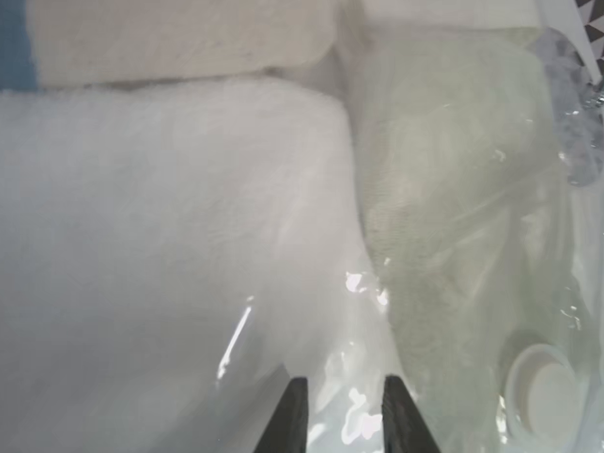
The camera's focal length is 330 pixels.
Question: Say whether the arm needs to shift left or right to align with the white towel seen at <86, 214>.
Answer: left

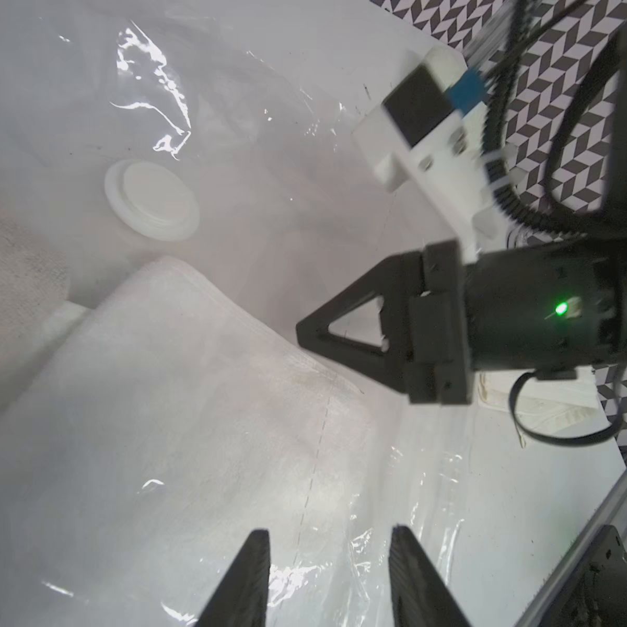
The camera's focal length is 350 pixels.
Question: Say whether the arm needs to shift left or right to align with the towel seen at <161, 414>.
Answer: left

